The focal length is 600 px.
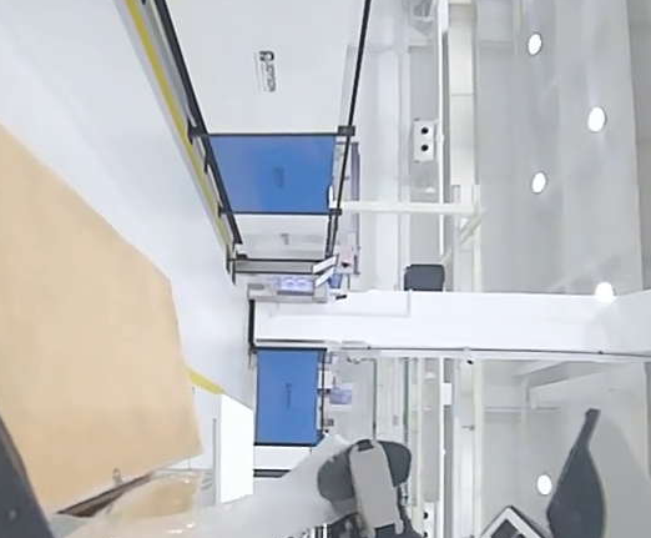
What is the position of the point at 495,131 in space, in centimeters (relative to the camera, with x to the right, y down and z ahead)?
(179.5, -142.3, 681.1)

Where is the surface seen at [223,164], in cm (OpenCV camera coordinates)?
(-80.4, -82.0, 491.4)

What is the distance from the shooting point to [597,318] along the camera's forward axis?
506.5 cm

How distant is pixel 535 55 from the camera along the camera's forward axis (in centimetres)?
674.0

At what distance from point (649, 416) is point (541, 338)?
1081 millimetres

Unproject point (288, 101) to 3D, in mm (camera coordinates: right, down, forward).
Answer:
(-246, -1082, 4174)

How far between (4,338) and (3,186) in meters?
0.048

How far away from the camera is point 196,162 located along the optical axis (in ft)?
15.886

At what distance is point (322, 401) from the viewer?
7086mm

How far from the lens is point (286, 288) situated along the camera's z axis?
266.63 inches

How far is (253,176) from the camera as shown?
5.083 m

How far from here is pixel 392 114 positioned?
21.781 ft

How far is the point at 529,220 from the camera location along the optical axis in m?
6.597

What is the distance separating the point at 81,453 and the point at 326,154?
459.5 centimetres

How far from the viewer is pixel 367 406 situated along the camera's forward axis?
7.075 m
